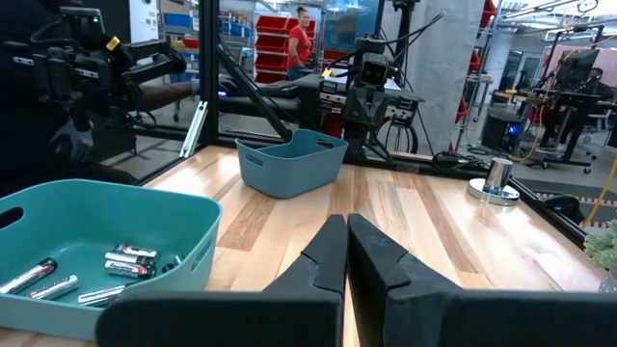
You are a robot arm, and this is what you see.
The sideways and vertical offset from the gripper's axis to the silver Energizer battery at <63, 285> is 24.9 centimetres to the left and 14.6 centimetres down.
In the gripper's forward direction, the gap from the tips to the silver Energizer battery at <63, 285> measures 14.0 centimetres.
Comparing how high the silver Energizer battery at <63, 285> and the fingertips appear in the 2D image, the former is lower.
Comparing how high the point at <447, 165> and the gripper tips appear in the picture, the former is higher.
